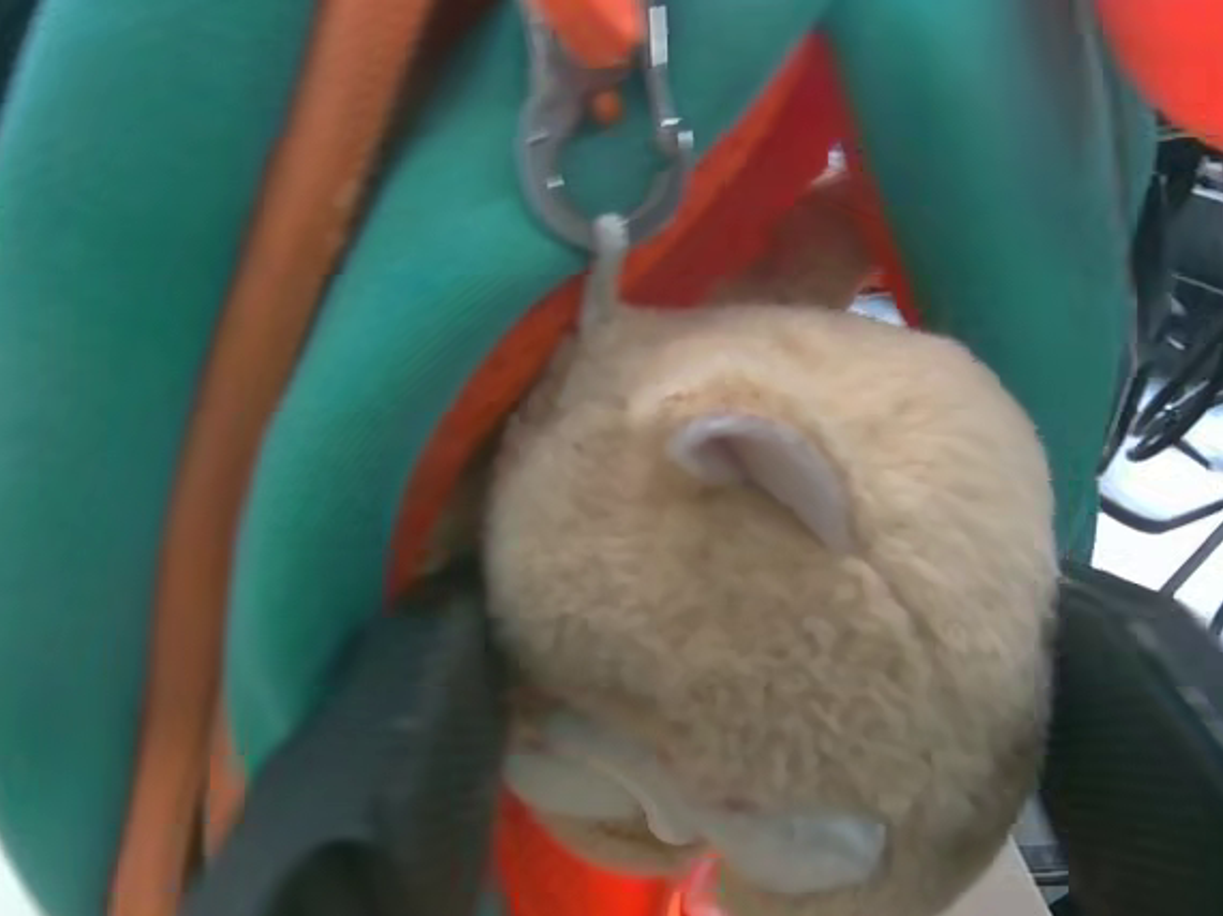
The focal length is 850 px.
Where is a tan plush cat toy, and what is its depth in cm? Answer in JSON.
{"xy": [773, 563], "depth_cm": 7.1}
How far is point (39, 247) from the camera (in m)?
0.07
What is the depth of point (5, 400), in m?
0.07
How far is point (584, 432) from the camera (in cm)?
7.5
